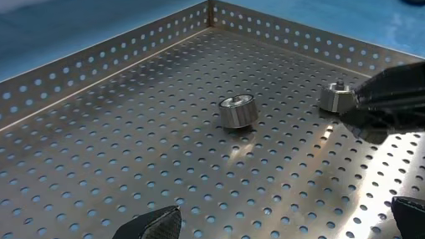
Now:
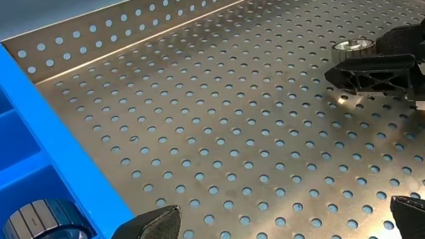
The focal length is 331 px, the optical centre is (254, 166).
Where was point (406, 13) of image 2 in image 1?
[283, 64]
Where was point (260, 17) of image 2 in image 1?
[153, 79]
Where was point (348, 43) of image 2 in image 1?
[232, 99]
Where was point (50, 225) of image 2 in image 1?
out of view
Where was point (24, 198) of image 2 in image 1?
out of view
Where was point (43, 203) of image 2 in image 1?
out of view
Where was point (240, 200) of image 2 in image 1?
out of view
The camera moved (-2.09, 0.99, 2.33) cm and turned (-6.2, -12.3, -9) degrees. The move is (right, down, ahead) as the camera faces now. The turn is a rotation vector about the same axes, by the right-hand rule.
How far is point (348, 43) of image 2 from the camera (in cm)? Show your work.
Match in image 1: (232, 99)
Lens distortion: small
Corrected for the turn = (232, 99) rotated by (6.2, 12.3, 9) degrees = (318, 63)
Shift in x = 318 − 348 = -30 px
Pixels from centre = 318 − 254 = 64 px
Depth = (focal length × move right − pixels from centre × move ahead) / shift = (331 × (-2.09) − 64 × 2.33) / (-30) = (-691.79 − 149.12) / (-30) = -840.91 / (-30) = 28.0 cm
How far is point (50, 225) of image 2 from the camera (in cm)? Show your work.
Match in image 1: out of view, so can't triangulate
Depth by eye ≈ 15.1 cm
